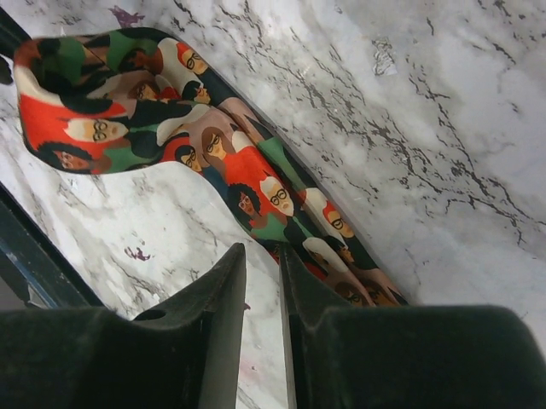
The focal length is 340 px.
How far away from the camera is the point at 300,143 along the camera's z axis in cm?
13.0

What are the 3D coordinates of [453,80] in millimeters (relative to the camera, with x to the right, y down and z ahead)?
(53, -37, 98)

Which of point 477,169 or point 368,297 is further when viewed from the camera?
point 368,297

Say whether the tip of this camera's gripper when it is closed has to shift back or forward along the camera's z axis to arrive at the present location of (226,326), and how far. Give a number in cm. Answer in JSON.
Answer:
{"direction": "back", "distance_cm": 5.0}

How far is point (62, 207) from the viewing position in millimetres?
243

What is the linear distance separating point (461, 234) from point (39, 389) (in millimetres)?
120

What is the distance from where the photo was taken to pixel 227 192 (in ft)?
0.483

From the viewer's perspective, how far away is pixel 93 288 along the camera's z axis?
0.896 feet

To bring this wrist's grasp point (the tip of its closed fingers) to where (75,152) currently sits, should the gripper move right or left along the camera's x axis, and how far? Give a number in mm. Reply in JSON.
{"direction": "left", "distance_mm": 62}

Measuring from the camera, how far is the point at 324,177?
5.17 inches

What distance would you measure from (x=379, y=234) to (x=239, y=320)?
0.212ft

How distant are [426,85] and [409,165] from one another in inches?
1.03

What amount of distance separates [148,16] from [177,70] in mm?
28

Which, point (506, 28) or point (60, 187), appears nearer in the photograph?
point (506, 28)

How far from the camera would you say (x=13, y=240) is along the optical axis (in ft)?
1.043

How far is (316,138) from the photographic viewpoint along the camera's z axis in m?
0.126

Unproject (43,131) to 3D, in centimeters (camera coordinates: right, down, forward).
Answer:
(-7.4, -2.4, 10.6)

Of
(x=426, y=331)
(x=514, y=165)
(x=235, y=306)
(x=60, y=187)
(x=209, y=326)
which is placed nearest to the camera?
(x=426, y=331)

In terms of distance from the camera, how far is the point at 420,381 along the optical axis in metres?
0.030

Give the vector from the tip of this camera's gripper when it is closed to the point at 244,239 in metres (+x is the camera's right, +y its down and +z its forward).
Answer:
(-0.009, -0.003, 0.017)

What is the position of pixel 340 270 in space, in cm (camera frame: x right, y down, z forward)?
(2.6, 2.5, 13.1)

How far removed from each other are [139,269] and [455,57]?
0.699 ft

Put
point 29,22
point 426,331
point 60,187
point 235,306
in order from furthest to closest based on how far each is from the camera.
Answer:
point 60,187 → point 29,22 → point 235,306 → point 426,331

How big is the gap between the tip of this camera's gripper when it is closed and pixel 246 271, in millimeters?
20

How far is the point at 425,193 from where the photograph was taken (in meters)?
0.115

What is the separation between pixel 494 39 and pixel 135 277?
233 mm

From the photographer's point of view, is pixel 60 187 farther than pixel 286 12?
Yes
